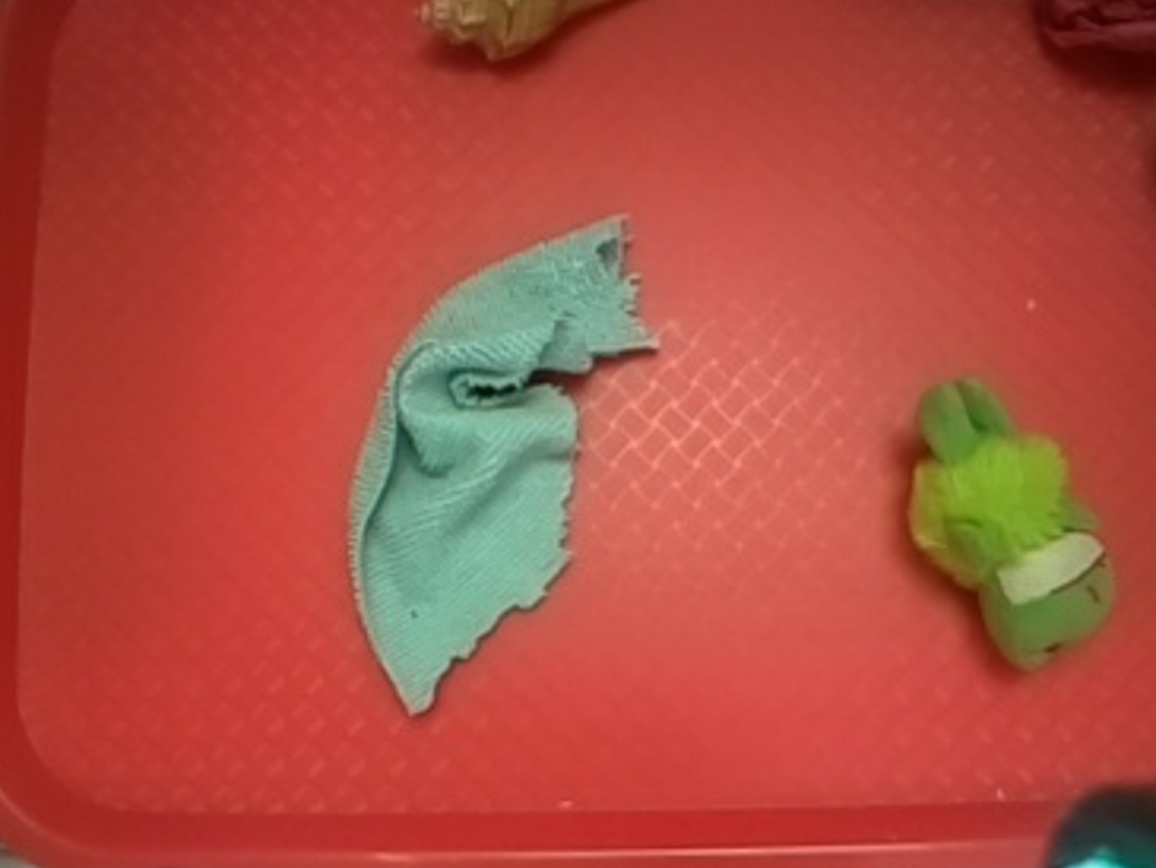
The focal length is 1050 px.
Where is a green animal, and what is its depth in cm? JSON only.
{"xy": [1011, 521], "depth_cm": 26.0}
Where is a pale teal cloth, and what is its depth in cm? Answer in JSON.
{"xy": [476, 451], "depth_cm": 27.4}
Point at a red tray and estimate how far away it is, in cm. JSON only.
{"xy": [752, 752], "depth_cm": 28.5}
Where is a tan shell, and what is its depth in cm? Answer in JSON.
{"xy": [533, 1], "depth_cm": 28.5}
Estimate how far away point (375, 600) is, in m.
0.280
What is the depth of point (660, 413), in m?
0.292
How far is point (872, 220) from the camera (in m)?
0.298
